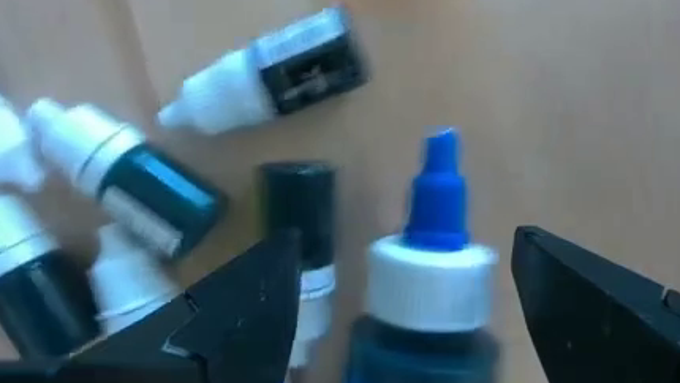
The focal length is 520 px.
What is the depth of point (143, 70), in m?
0.127
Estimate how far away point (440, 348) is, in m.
0.097
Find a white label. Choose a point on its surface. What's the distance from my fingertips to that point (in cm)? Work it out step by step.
Where the fingertips would meet: pixel (421, 257), depth ~ 10.9 cm
White label: pixel (122, 206), depth ~ 11.6 cm
Ahead = object depth - fingertip depth = 11.6 - 10.9 = 0.7 cm
Right of the fingertips ~ -6.7 cm
Down from the fingertips ~ -1.0 cm
Straight-line distance = sqrt(ahead**2 + right**2 + down**2) = sqrt(0.7**2 + (-6.7)**2 + (-1.0)**2) = 6.8 cm
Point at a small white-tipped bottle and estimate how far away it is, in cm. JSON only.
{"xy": [136, 288], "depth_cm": 11.9}
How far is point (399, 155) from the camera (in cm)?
13.0
